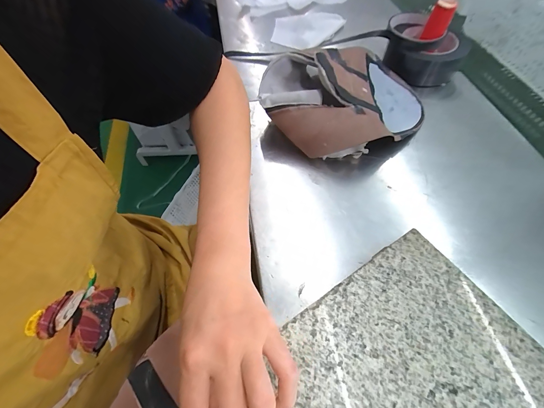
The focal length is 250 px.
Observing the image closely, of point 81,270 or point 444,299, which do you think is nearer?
point 81,270

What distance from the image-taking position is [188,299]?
18.9 centimetres

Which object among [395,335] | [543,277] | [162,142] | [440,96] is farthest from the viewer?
[162,142]

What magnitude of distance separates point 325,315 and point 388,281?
0.230ft

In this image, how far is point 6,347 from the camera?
137 mm

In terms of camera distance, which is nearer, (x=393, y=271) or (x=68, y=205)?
(x=68, y=205)

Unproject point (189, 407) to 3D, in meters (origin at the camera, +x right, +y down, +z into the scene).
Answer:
(-0.052, 0.128, 0.159)

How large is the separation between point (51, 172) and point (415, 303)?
301 millimetres

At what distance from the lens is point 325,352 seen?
0.22 m

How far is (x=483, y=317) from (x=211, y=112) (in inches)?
12.39

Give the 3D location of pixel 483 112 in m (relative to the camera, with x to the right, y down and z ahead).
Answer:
(0.323, -0.140, 0.389)

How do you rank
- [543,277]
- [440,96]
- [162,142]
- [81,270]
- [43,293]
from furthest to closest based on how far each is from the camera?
[162,142], [543,277], [440,96], [81,270], [43,293]

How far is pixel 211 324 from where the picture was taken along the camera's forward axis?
6.77 inches

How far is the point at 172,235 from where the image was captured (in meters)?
0.45

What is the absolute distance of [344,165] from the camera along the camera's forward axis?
36.0 cm

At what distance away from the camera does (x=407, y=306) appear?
0.766 ft

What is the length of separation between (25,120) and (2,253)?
7.5 cm

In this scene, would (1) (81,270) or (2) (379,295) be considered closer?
(1) (81,270)

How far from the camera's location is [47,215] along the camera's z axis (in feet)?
0.50

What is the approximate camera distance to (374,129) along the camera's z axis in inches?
12.22

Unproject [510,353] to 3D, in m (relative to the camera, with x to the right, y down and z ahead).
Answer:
(0.199, 0.125, 0.212)

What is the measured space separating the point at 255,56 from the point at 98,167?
40.0 centimetres

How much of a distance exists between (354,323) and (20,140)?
0.901ft
